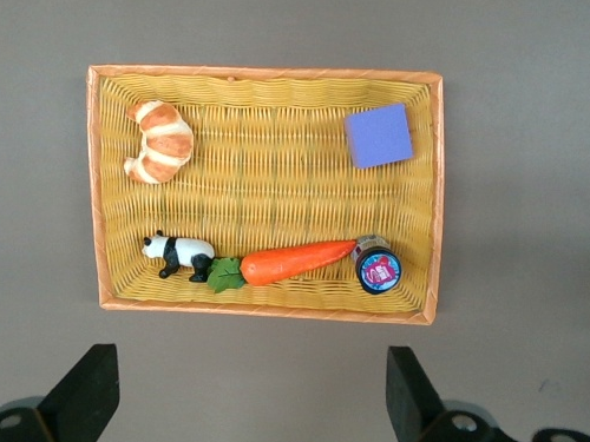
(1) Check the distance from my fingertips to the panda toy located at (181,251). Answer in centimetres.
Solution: 40.8 cm.
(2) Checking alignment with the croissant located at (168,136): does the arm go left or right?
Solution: Left.
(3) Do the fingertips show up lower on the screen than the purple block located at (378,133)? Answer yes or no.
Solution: Yes.
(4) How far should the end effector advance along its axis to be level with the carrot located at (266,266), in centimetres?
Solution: 38.6 cm.
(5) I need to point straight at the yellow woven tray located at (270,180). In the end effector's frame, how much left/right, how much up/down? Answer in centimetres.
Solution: Left: 0.3 cm / up: 5.1 cm.
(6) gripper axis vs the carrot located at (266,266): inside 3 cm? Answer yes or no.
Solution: No.
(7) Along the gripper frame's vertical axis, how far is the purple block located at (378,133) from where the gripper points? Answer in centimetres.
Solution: Up: 10.5 cm.
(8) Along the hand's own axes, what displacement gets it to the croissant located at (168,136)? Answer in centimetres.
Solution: Left: 12.0 cm / up: 10.4 cm / forward: 37.1 cm.
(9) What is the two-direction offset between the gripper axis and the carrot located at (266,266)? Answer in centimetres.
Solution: Left: 0.9 cm / down: 5.2 cm.
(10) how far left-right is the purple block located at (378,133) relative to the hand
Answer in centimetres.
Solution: Right: 11.5 cm.
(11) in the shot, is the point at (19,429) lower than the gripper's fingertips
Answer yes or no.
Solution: Yes.
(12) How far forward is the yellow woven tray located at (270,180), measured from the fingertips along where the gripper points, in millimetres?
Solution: 415 mm.
